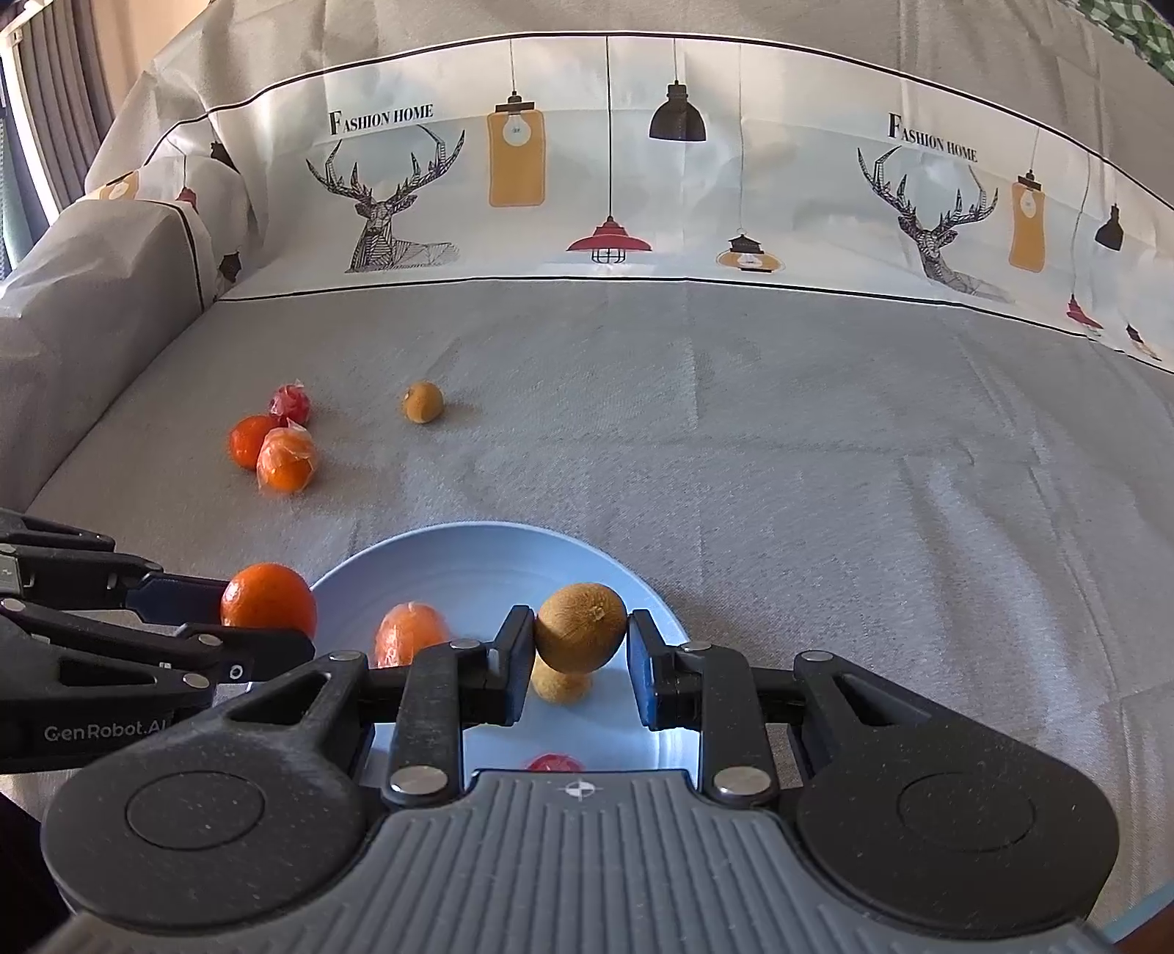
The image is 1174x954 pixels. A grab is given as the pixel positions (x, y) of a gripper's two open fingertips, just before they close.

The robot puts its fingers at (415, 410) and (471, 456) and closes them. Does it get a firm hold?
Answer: No

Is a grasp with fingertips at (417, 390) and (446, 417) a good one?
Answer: Yes

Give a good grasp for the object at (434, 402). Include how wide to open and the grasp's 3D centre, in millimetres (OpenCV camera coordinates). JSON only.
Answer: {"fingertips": [[391, 420], [458, 396]], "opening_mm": 48, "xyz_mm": [-107, -57, 358]}

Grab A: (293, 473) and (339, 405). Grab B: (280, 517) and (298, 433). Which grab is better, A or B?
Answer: B

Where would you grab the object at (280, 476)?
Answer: [[272, 526], [316, 423]]

